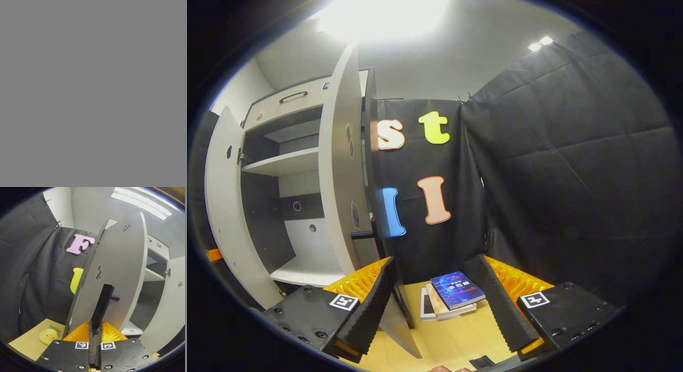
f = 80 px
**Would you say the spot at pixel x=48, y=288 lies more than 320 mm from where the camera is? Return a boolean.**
true

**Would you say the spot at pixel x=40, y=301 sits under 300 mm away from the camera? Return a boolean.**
false

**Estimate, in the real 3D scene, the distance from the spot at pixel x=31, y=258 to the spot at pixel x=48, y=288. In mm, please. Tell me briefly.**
Estimated: 438 mm.

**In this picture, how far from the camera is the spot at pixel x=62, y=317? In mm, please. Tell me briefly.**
723 mm from the camera.

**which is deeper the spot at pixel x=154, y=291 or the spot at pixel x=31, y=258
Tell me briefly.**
My answer is the spot at pixel x=31, y=258.

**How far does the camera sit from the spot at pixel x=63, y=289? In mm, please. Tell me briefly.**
755 mm.

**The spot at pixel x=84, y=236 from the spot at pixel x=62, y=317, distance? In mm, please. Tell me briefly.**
1050 mm

